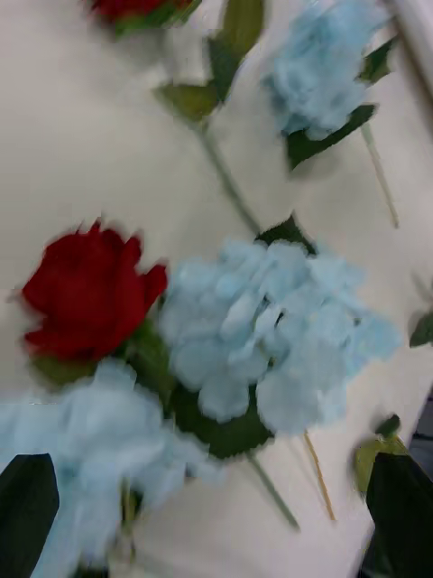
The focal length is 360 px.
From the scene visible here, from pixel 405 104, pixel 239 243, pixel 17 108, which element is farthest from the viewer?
pixel 405 104

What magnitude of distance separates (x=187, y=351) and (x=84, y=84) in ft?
0.673

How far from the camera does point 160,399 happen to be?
0.223m

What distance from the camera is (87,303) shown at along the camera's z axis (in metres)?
0.180

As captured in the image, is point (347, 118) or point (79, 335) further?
point (347, 118)

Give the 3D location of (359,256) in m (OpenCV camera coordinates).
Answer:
(0.173, -0.040, 0.421)

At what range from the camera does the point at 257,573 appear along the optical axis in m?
0.285

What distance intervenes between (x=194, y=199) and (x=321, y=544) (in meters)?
0.337

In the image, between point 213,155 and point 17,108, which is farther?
point 213,155

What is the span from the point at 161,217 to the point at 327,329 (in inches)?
5.84

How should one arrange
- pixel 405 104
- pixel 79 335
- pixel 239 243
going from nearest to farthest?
1. pixel 79 335
2. pixel 239 243
3. pixel 405 104

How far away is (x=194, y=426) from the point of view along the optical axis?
0.216 metres

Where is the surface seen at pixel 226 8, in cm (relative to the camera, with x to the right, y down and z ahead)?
(0.9, -20.5, 25.6)

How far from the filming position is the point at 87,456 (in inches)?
6.33

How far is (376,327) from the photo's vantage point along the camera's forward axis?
0.235 metres

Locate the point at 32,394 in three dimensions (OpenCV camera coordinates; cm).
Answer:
(-10.9, 6.3, 21.0)

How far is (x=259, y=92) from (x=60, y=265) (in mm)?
286

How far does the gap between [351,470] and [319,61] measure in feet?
1.304

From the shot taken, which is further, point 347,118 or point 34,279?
point 347,118

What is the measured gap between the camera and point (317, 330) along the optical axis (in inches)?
8.53

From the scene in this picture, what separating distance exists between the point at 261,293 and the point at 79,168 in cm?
15.2

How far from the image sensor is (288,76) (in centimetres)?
31.6

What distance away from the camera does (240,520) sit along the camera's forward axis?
0.922 ft
